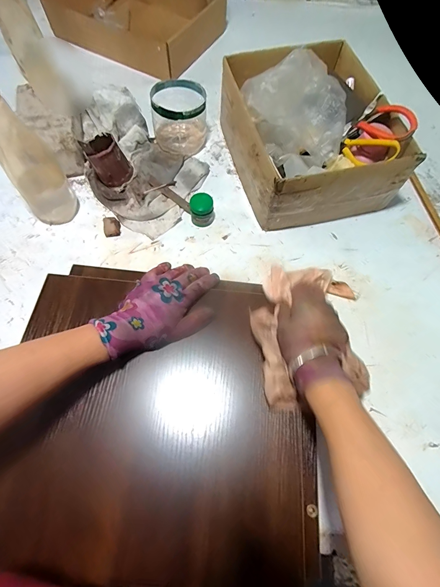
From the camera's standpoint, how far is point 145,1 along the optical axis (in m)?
0.84

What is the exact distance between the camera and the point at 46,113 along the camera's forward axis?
562 mm

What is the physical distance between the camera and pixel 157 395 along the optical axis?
392 mm

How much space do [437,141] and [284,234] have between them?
1.476ft

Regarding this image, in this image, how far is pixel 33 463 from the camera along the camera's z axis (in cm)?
34.1

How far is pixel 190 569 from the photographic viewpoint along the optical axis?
1.029 feet

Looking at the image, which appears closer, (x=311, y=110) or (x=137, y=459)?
(x=137, y=459)

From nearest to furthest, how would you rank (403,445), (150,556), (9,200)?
(150,556) < (403,445) < (9,200)

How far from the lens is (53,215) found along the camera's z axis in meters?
0.53

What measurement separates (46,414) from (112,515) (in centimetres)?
13.9

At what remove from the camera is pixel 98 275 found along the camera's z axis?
46.9cm

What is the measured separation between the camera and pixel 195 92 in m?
0.59

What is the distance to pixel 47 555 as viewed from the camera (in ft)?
1.01

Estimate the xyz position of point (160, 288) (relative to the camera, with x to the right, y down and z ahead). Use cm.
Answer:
(-8.1, -0.7, 41.0)

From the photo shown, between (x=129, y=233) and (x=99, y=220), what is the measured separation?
64 mm

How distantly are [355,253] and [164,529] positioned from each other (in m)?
0.49

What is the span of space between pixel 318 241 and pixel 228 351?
0.26 m

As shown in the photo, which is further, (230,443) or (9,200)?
(9,200)

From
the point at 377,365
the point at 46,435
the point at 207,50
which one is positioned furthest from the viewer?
the point at 207,50

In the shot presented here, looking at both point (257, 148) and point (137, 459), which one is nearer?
point (137, 459)

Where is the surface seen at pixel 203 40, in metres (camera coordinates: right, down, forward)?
(-0.040, -0.627, 0.746)

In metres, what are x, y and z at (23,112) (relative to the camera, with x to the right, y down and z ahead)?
(-0.372, -0.343, 0.571)

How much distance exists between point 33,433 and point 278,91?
21.71 inches
